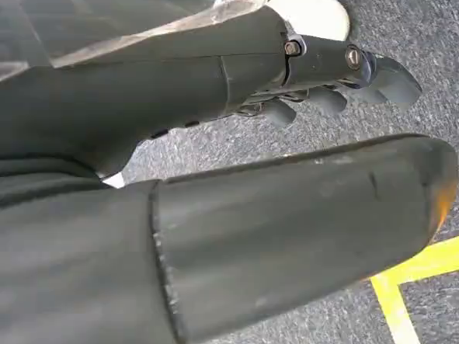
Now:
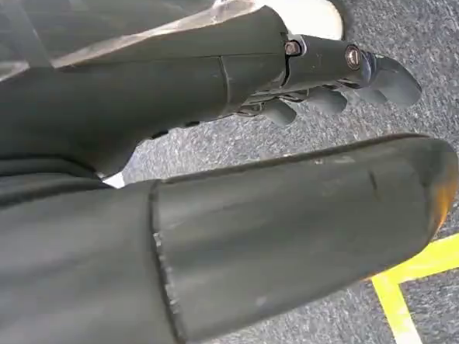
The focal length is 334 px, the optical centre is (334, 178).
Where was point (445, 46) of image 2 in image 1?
[449, 50]
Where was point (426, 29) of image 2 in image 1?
[430, 32]
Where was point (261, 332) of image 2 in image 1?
[259, 329]
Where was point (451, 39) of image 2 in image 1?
[455, 43]
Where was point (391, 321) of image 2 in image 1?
[390, 321]
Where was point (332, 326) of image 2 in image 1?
[331, 325]
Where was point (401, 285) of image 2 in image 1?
[400, 286]
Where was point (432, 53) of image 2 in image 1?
[436, 57]
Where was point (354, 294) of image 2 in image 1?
[353, 294]
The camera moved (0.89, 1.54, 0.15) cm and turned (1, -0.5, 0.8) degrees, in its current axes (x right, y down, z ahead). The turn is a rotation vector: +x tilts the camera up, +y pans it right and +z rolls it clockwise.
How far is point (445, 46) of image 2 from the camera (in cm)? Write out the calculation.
Match in image 1: (449, 50)
Lens distortion: small
Without the rotation = (449, 50) rotated by (-1, 0.5, -0.8) degrees = (450, 55)
Disparity in y = 55 - 46 = 9 px, too small to triangulate
Depth by eye ≈ 59.4 cm
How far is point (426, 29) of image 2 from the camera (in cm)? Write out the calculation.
Match in image 1: (430, 32)
Lens distortion: small
Without the rotation = (430, 32) rotated by (-1, 0.5, -0.8) degrees = (430, 37)
Disparity in y = 37 - 29 = 8 px, too small to triangulate
Depth by eye ≈ 61.1 cm
